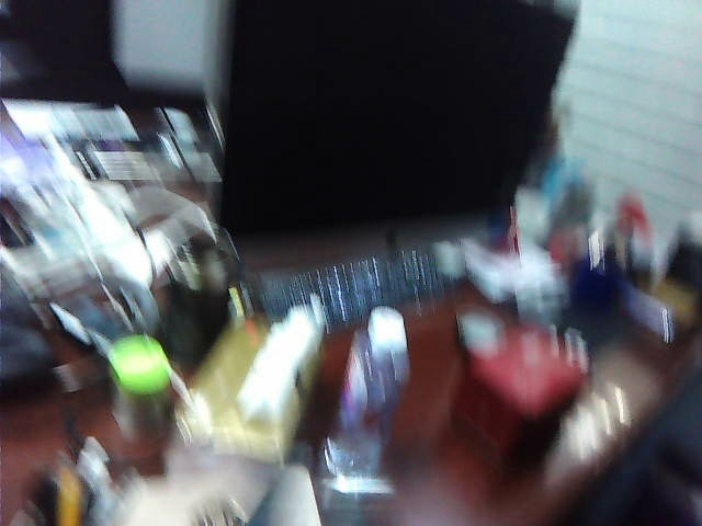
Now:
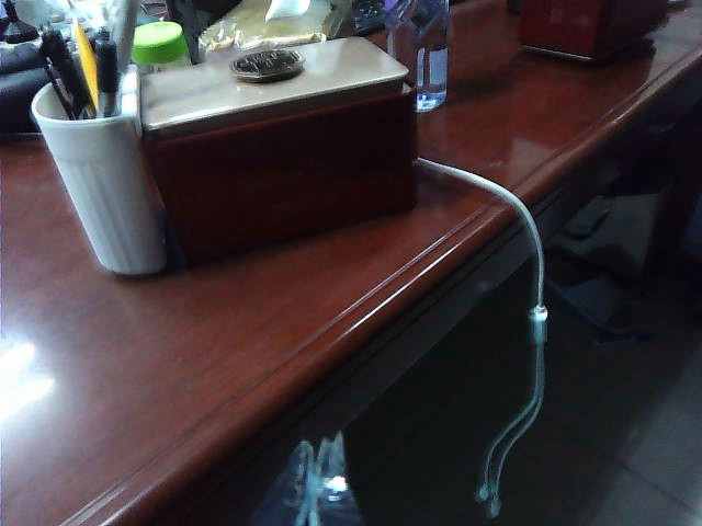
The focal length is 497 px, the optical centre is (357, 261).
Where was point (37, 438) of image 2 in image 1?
out of view
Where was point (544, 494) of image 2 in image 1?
out of view
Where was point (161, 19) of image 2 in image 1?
[154, 313]
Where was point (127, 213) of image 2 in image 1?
out of view
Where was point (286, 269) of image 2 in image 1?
out of view
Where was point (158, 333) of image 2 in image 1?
out of view
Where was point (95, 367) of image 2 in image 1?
out of view
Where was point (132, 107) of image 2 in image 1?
out of view
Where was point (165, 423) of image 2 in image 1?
out of view
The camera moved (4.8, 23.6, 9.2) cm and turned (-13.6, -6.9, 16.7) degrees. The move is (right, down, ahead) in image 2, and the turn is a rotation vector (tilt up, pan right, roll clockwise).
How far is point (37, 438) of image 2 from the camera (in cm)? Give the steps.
Match in image 1: out of view, so can't triangulate
Estimated depth ≈ 22.7 cm
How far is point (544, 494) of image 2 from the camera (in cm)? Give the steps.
Match in image 1: out of view, so can't triangulate
Estimated depth ≈ 80.6 cm
